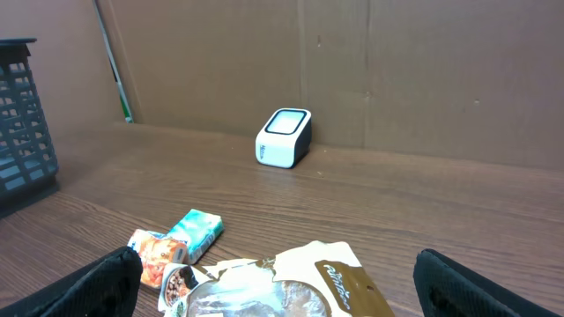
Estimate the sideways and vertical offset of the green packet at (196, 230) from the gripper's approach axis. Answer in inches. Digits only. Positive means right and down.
(-4.3, 6.7)
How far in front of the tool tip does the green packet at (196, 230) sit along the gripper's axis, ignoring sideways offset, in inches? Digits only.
9.0
